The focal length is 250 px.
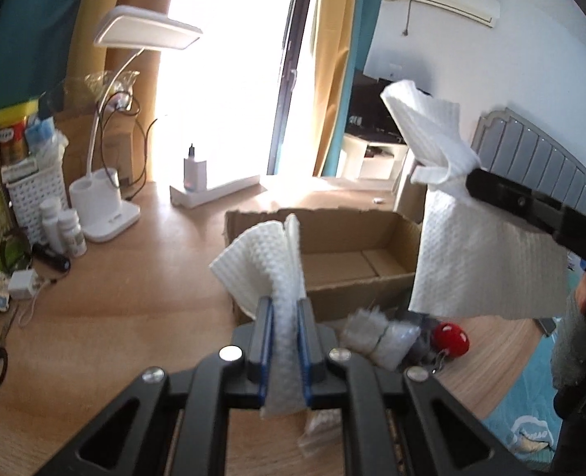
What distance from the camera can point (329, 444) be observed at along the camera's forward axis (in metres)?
0.152

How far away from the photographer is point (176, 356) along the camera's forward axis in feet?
0.636

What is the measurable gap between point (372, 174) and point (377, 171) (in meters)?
0.049

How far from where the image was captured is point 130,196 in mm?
381

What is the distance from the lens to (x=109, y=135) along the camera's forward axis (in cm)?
32.5

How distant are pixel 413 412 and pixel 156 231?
373 millimetres

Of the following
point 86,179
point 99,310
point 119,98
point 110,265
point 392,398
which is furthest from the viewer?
point 119,98

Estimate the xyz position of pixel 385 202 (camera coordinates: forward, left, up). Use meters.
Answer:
(0.553, -0.213, 0.083)

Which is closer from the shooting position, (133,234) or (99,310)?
(99,310)

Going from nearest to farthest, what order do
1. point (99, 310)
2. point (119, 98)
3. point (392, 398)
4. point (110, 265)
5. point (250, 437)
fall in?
point (392, 398) → point (250, 437) → point (99, 310) → point (110, 265) → point (119, 98)

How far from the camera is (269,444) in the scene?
14.7 centimetres

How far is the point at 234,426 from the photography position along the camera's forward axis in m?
0.154

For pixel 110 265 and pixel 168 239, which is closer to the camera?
pixel 110 265

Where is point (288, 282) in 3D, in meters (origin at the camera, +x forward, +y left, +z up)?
(0.120, 0.002, -0.021)

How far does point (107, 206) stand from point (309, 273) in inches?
12.62

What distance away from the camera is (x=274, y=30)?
97.9cm

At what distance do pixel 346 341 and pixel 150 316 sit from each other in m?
0.195

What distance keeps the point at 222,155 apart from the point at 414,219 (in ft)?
3.618

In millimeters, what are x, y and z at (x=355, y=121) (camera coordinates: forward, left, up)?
(1703, -471, 872)

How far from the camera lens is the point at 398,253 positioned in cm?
36.6

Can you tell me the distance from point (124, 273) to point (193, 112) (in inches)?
42.21

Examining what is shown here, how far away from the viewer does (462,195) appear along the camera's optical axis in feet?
0.402

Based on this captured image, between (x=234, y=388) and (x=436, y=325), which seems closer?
(x=234, y=388)
